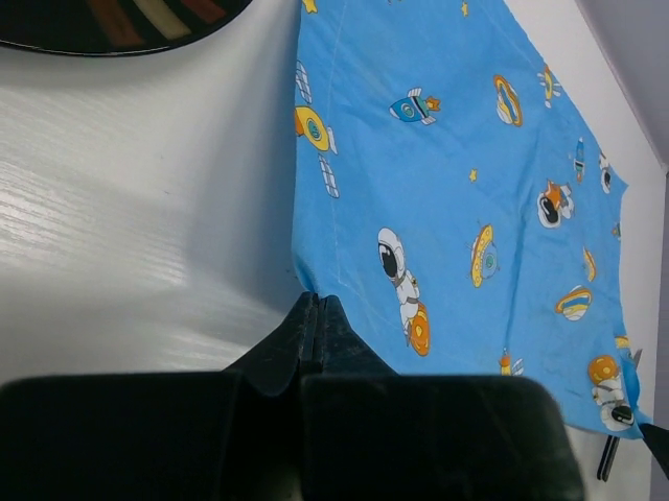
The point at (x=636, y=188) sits 63.4 cm from the camera.
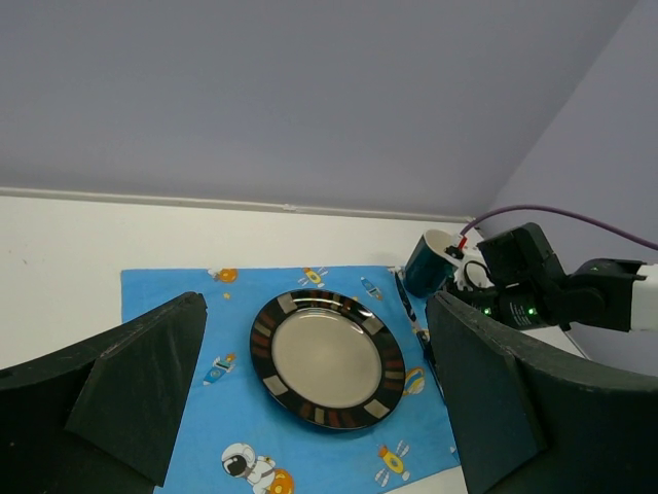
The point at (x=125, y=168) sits 64.7 cm from the camera.
